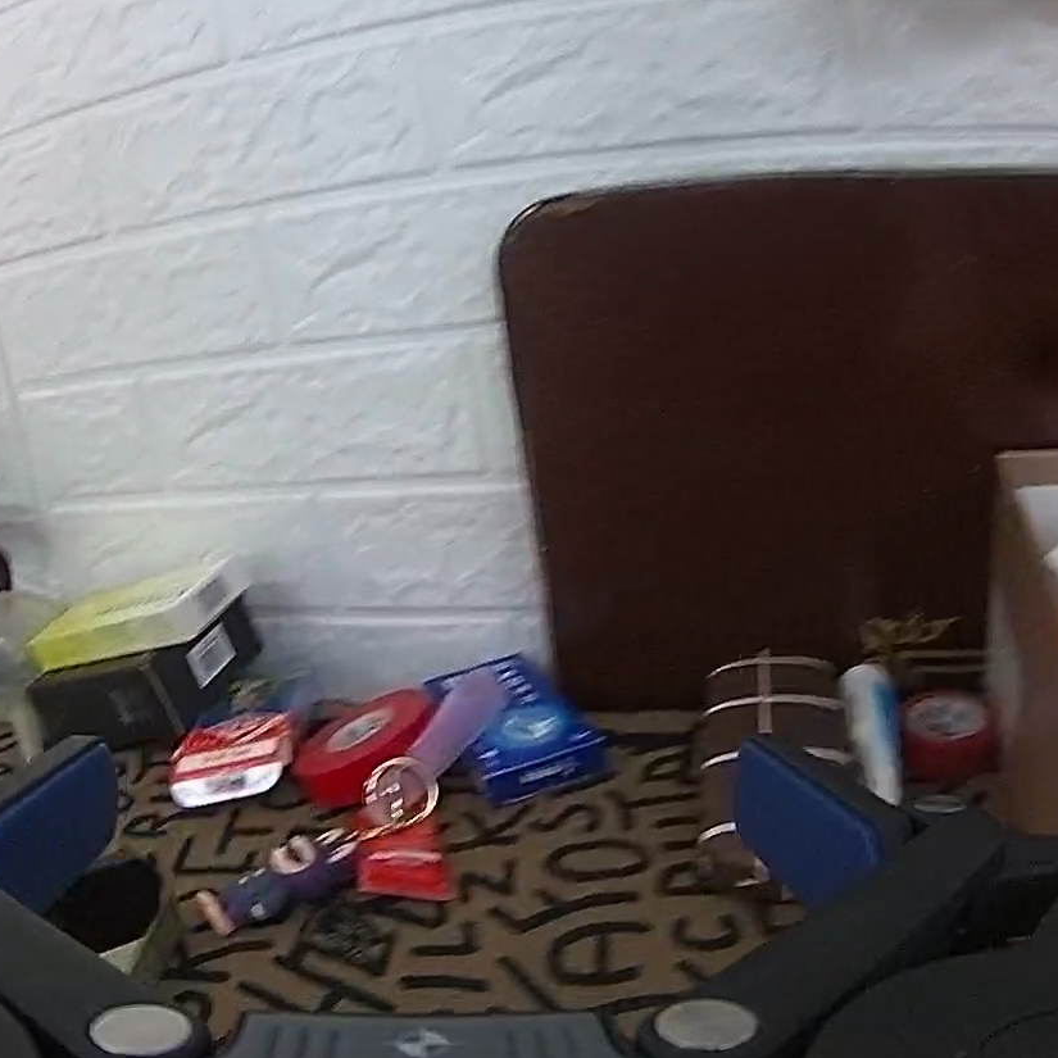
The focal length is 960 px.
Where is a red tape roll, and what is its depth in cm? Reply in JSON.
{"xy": [345, 750], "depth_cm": 42.1}
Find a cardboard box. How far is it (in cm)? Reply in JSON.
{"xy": [1050, 773], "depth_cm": 24.9}
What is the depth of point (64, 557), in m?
0.575
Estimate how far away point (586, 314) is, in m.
0.407
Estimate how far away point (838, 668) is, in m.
0.426
